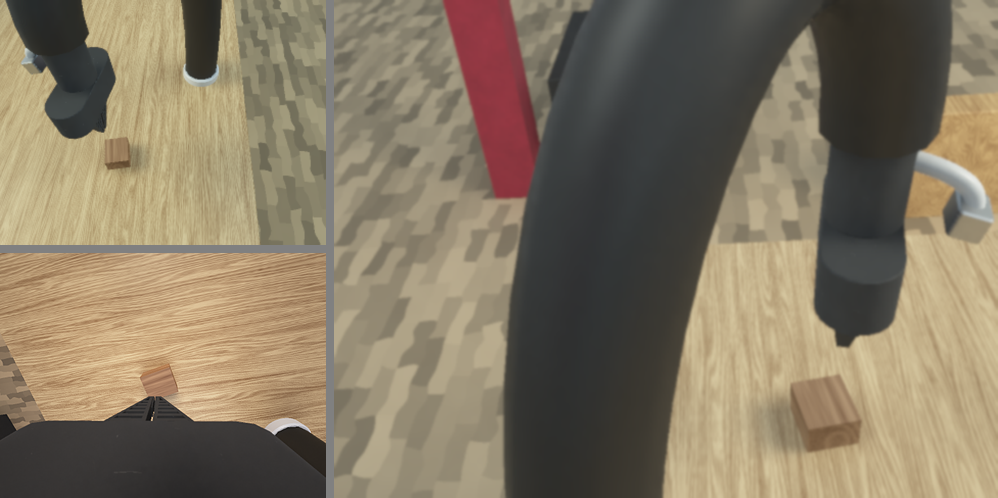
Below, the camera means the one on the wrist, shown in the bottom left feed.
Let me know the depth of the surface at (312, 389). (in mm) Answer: approx. 251 mm
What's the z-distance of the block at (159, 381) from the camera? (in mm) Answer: approx. 221 mm
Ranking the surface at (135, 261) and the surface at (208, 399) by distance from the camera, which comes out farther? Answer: the surface at (208, 399)
